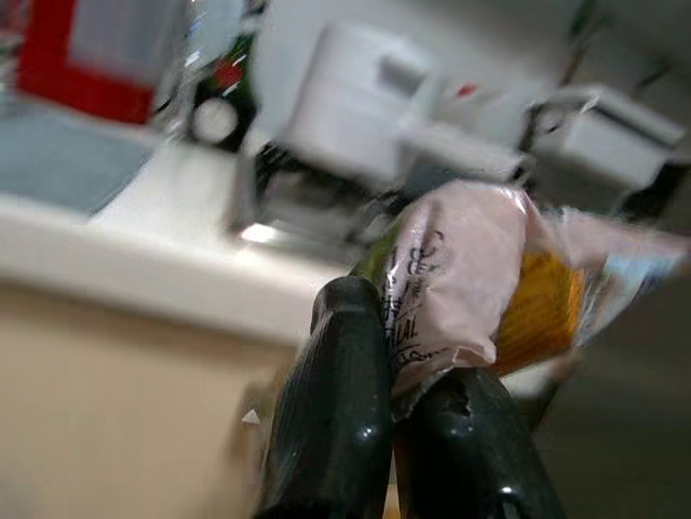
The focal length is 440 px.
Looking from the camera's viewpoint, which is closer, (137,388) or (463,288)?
(463,288)

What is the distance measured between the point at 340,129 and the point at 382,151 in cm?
6.3

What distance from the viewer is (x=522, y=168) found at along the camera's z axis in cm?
47.5

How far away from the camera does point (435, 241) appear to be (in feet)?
0.264

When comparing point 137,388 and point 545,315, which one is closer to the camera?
point 545,315

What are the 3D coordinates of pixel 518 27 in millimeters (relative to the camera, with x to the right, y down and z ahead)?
(335, -431, 829)

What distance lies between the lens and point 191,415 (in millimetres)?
281

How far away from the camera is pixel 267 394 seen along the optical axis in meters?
0.283

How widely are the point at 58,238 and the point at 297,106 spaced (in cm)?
41.7

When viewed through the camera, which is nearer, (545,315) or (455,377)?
(455,377)

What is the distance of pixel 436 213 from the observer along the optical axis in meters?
0.086

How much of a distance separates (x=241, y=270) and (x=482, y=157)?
0.341 metres

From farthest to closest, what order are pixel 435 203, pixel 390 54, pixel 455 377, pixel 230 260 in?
pixel 390 54 > pixel 230 260 > pixel 435 203 > pixel 455 377

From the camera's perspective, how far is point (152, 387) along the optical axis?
0.270m

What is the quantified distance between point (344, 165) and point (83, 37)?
32.1 cm

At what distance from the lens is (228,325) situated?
0.842ft

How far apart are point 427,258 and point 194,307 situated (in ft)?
0.651

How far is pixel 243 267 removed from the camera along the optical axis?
0.252 m

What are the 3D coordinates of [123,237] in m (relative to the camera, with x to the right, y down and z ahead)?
(-0.115, -0.008, 0.226)

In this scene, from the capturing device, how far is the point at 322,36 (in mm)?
562

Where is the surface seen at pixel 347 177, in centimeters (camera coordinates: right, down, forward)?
(0.4, -9.8, 57.3)

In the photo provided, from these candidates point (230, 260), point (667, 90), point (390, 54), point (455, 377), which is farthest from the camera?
point (667, 90)

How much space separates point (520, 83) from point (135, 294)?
33.32 inches
